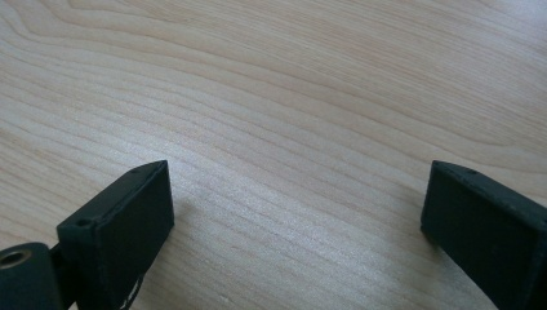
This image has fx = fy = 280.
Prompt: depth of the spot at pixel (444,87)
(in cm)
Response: It's roughly 12.7 cm from the lens.

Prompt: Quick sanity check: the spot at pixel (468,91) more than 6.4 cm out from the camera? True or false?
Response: true

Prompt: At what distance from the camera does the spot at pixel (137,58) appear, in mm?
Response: Roughly 135 mm.

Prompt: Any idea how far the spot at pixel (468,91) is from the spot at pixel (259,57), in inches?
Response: 3.8 in or so.

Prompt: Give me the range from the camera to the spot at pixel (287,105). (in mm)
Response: Depth: 123 mm.

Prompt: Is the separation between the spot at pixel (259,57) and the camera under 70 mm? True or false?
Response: false

